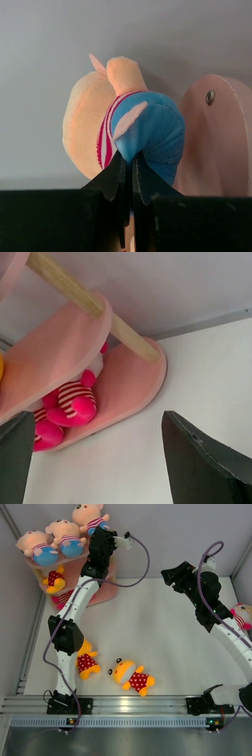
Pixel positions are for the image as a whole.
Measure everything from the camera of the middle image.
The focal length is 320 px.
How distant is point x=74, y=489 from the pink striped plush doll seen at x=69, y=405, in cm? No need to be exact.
Roughly 17 centimeters.
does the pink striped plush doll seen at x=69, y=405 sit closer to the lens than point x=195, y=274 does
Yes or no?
No.
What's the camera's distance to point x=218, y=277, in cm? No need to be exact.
Roughly 54 centimeters.
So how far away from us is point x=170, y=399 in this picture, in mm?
Roughly 595 millimeters.
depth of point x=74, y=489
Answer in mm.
Roughly 646 millimeters.
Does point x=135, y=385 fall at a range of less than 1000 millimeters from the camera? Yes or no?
Yes.
